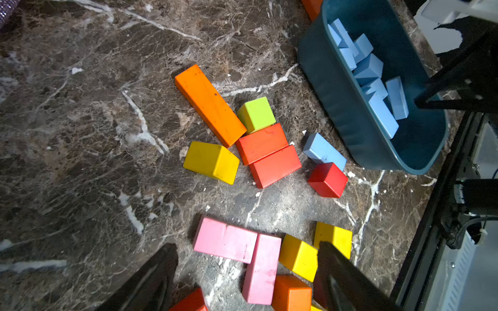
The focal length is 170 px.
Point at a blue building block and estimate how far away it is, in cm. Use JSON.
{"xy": [395, 85], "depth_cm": 27.7}
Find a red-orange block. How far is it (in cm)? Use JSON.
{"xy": [267, 140], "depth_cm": 20.4}
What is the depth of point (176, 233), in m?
0.169
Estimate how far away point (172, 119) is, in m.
0.185
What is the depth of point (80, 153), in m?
0.153
